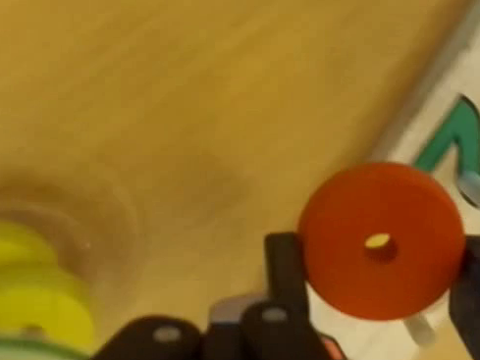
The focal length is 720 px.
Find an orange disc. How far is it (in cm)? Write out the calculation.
Location: (379, 221)
Edges: (369, 164), (397, 318)
Span in pixels = sqrt((397 - 369)^2 + (318 - 164)^2) = 157 px
Physical span ≈ 3.6 cm
Depth = focal length * physical span / span in pixels = 720 * 3.6 / 157 = 16.5 cm
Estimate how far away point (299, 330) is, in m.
0.122
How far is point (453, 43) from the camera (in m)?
0.214
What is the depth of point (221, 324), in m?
0.133
